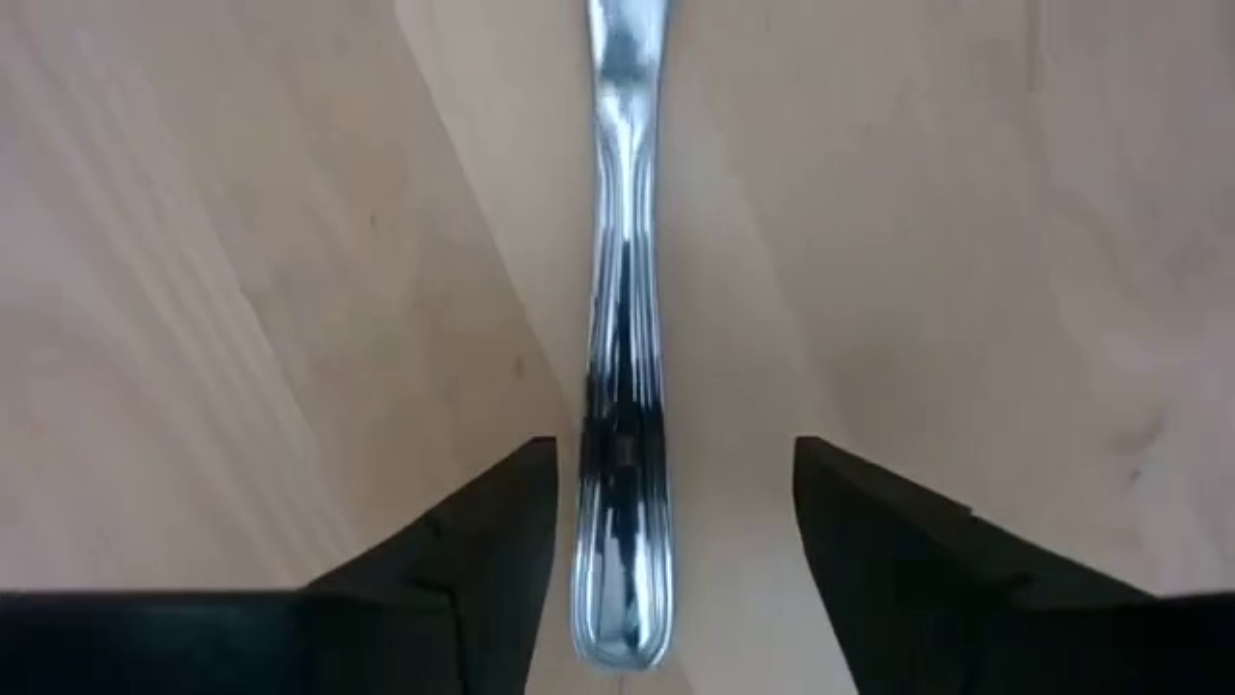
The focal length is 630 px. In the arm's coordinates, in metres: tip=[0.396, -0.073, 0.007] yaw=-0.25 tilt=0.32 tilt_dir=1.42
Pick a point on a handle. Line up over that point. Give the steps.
Handle: at (624, 551)
Where the gripper would land: (676, 440)
Error right in the image ~ -0.010 m
Error up in the image ~ -0.020 m
Image right, in the arm's axes = (cos(yaw), sin(yaw)) = (cos(-0.25), sin(-0.25)) = (0.969, -0.247)
Image up, in the arm's axes = (-sin(yaw), cos(yaw)) = (0.247, 0.969)
Move = error right * image right + error up * image up = -0.010 * (0.969, -0.247) + (-0.020) * (0.247, 0.969) = (-0.015, -0.017) m
New position = tip + move = (0.396, -0.073) + (-0.015, -0.017) = (0.381, -0.090) m
Distance to move = sqrt((-0.015)**2 + (-0.017)**2) = 0.023 m
Already lined up (within 0.02 m)? 0.023 >= 0.02, so no
